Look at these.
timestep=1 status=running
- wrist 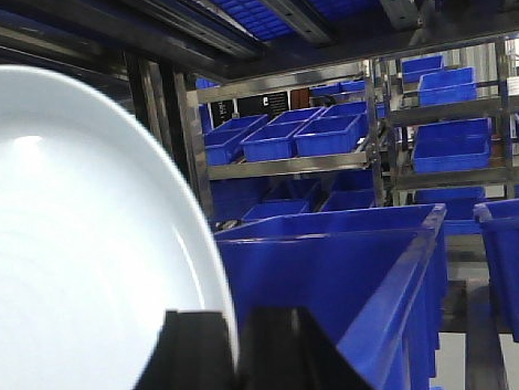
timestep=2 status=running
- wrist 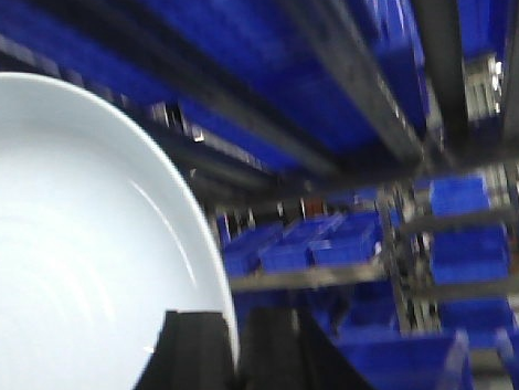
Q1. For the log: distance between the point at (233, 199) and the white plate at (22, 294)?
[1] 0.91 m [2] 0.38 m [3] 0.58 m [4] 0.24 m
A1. 1

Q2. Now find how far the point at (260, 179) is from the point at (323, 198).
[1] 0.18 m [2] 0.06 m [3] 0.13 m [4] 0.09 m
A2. 3

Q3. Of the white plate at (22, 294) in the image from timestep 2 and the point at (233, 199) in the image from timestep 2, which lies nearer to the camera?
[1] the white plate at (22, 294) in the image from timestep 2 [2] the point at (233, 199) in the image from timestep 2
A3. 1

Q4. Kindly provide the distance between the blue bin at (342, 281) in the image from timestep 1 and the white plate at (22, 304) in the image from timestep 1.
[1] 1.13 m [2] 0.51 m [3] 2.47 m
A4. 2

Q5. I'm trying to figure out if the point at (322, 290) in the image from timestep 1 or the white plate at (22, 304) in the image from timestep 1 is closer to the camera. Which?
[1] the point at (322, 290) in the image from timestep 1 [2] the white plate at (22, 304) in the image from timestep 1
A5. 2

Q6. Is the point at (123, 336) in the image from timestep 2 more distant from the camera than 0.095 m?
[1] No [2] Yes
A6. 2

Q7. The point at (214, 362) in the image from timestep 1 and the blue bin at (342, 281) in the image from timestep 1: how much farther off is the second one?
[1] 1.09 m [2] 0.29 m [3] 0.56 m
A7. 3

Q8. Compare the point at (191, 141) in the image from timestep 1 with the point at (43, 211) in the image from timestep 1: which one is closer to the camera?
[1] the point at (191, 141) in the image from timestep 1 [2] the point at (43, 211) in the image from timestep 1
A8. 2

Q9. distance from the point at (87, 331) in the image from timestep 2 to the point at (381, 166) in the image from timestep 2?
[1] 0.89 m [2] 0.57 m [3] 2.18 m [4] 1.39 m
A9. 1

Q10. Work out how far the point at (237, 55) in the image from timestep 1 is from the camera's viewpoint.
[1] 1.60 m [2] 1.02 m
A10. 2

